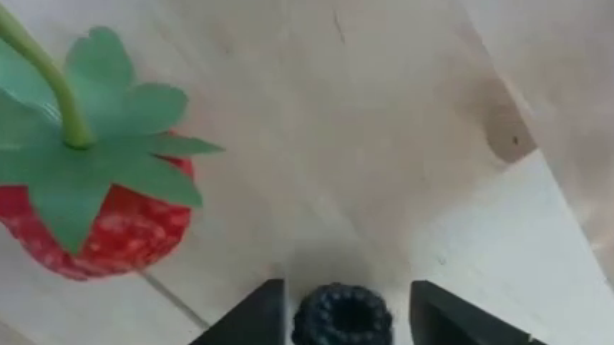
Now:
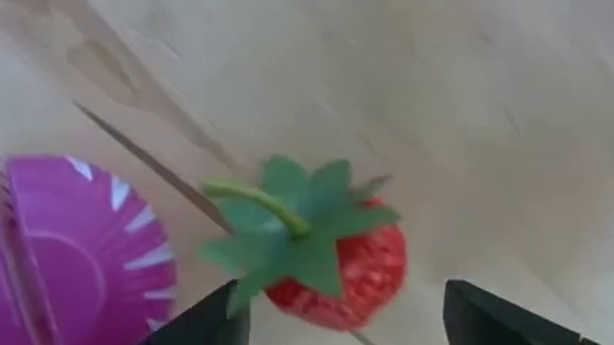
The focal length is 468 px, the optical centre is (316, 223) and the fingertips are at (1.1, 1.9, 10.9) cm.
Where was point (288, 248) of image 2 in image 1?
[52, 149]
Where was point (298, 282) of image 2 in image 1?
[31, 202]
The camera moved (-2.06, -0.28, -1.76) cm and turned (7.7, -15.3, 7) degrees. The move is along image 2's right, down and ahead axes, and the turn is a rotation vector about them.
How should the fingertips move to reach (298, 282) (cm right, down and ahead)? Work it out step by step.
In image 1: (31, 202)
Lens distortion: small
Without the rotation = (31, 202) rotated by (-7.7, 15.3, -7) degrees = (183, 288)
Parallax in x = 183 - 298 = -115 px
Pixels from centre = 183 - 316 = -133 px
Depth = (focal length * move right - pixels from centre * move ahead) / parallax = (468 * (-2.06) - (-133) * (-1.76)) / (-115) = (-964.08 - 234.08) / (-115) = -1198.16 / (-115) = 10.4 cm
Right of the camera = (x - centre x) * depth / focal length = (298 - 316) * 10.4 / 468 = -0.4 cm
Down from the camera = (y - centre y) * depth / focal length = (282 - 223) * 10.4 / 468 = 1.3 cm
From the fingertips = (right, down, depth) - fingertips = (-0.4, 1.3, 10.4) - (1.1, 1.9, 10.9) = (-1.5, -0.6, -0.5) cm
Would the fingertips close on that exact spot? yes
